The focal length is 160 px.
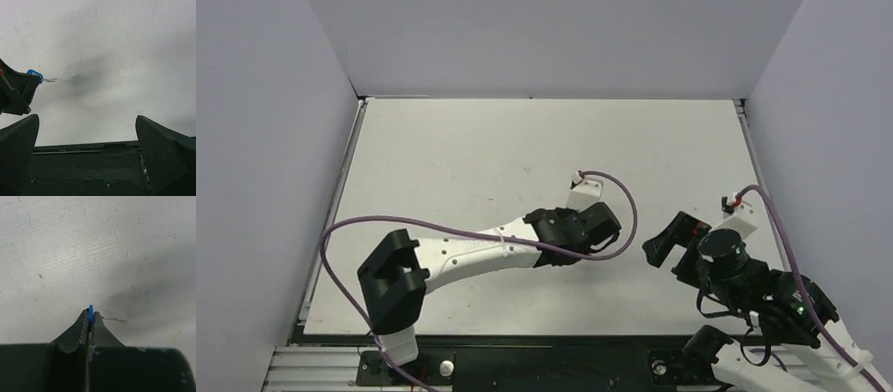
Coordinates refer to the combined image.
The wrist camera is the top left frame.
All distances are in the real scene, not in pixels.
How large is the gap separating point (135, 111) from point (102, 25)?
7.89 inches

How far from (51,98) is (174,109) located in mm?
290

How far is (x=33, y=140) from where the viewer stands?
0.131 metres

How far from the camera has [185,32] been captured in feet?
0.978

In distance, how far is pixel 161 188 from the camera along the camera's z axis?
10.0 centimetres

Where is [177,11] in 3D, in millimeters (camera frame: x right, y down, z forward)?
(146, -160, 301)

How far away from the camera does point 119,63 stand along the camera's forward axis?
0.348 metres

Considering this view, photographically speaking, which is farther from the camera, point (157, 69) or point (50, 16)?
point (50, 16)

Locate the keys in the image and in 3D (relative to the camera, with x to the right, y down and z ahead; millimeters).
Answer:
(52, 80), at (-119, -47, 416)

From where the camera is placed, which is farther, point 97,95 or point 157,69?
point 97,95

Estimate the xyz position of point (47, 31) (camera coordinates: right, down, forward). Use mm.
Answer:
(-132, -173, 411)

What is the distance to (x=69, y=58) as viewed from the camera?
0.392m

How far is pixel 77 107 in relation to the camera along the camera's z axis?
0.394m

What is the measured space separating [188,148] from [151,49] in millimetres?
282

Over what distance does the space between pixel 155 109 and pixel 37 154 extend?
34.9 centimetres

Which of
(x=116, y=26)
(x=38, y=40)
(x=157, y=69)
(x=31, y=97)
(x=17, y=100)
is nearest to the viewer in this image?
(x=17, y=100)

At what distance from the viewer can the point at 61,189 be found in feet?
1.414

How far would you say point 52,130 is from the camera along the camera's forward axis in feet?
1.406
